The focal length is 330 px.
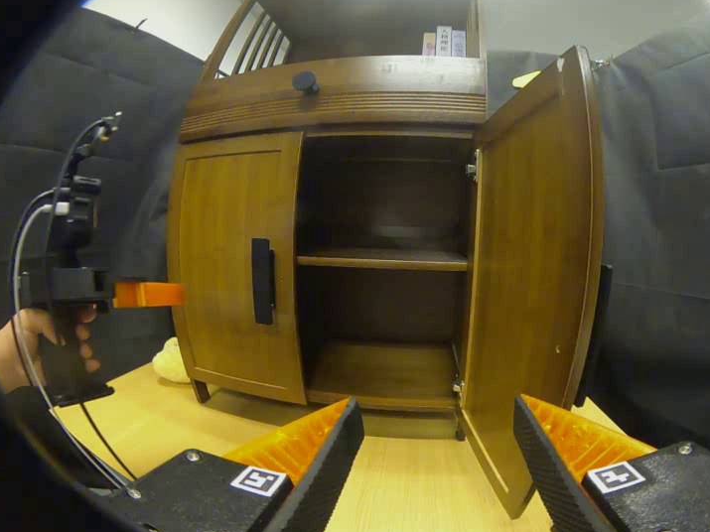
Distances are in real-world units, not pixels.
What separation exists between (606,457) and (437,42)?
948 mm

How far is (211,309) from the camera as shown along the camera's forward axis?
0.523 meters

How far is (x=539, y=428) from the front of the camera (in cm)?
9.7

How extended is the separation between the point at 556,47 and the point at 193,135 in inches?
62.52

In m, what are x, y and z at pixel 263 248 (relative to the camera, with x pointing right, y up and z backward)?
(-0.138, 0.028, -0.464)

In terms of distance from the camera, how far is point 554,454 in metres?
0.077

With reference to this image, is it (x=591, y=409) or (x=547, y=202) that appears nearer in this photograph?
(x=547, y=202)

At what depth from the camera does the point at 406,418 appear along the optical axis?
58.4cm

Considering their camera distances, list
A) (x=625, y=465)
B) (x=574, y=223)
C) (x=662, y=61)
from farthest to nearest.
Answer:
(x=662, y=61) > (x=574, y=223) > (x=625, y=465)

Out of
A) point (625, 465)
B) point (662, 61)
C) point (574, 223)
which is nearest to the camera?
point (625, 465)

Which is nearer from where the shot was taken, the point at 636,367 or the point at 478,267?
the point at 478,267

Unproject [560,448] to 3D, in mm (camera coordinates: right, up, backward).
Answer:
(70, -80, -82)

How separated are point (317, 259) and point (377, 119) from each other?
25.5 centimetres

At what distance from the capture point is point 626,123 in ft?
2.197

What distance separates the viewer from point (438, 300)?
0.791 meters

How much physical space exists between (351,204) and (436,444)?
0.643m

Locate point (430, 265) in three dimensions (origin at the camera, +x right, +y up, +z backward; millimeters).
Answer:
(109, 1, -452)

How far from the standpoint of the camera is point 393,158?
691 millimetres

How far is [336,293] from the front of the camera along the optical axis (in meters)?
0.839

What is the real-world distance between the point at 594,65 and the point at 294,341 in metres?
1.560

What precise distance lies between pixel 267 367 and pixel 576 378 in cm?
48.1

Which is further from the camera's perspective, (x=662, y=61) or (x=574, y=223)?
(x=662, y=61)

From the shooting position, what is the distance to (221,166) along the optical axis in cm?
48.9
